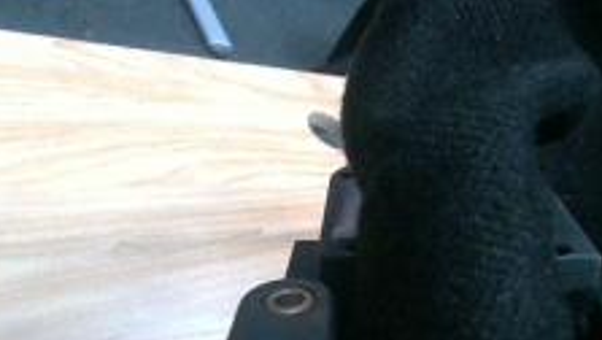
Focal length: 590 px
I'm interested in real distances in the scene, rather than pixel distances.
Question: Next, the distance between the spot at pixel x=66, y=260 and the spot at pixel x=460, y=233.
Answer: approx 31.2 centimeters

Question: Estimate the distance between the camera and the spot at pixel x=336, y=117.
Answer: Its depth is about 59.3 centimeters.

Question: depth of the spot at pixel x=522, y=273
Answer: Maybe 6.3 centimeters.

Question: Compute the depth of the spot at pixel x=298, y=333 in camera coordinates.
Answer: Approximately 7.1 centimeters.

Question: I'm wondering how far the spot at pixel x=522, y=273 is from the spot at pixel x=441, y=14.
Answer: Close to 3.6 centimeters.

